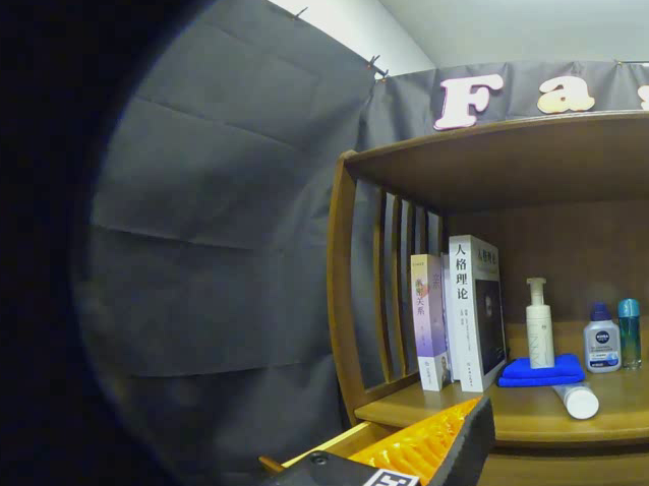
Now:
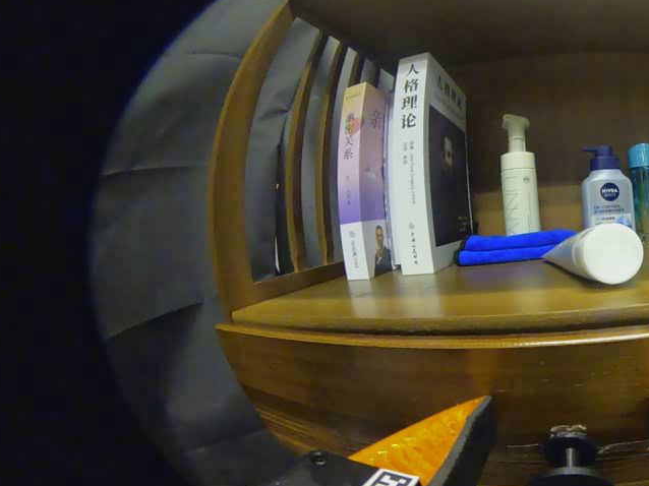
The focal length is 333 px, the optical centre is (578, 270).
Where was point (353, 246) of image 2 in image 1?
[428, 371]
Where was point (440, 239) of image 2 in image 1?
[486, 368]
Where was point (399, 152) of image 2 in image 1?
[457, 315]
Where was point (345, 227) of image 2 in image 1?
[421, 358]
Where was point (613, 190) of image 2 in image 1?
[605, 336]
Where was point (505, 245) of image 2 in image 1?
[528, 375]
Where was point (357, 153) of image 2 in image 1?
[427, 310]
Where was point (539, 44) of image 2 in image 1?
[553, 198]
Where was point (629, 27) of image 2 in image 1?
[622, 186]
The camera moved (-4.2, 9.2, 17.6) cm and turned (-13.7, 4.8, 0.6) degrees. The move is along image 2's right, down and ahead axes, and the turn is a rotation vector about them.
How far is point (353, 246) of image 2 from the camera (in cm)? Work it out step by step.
In image 1: (428, 371)
Lens distortion: too large to triangulate
Depth by eye ≈ 26.4 cm
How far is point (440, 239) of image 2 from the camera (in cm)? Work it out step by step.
In image 1: (486, 368)
Lens distortion: too large to triangulate
Depth by eye ≈ 30.5 cm
